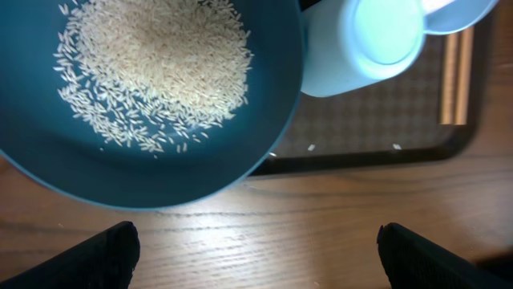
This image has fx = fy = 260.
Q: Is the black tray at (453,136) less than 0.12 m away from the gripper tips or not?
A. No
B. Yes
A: A. No
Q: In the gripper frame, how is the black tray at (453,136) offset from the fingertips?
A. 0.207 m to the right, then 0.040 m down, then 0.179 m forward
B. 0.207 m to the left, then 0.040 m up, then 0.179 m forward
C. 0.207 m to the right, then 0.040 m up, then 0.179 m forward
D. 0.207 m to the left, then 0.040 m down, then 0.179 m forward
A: A. 0.207 m to the right, then 0.040 m down, then 0.179 m forward
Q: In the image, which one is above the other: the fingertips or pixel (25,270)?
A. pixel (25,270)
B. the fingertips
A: B. the fingertips
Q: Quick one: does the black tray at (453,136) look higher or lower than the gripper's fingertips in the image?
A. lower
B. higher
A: B. higher
